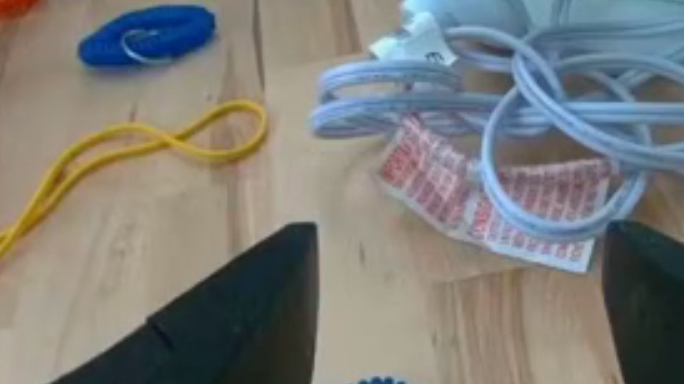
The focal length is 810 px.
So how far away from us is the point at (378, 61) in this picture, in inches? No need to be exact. ~10 in.
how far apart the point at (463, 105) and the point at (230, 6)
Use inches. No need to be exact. ~7 in.
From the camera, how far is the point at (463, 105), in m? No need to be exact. ~0.26 m.
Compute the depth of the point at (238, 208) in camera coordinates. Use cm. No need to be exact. ~30 cm.
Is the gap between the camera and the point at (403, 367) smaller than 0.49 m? Yes.
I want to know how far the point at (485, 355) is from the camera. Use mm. ~241 mm.
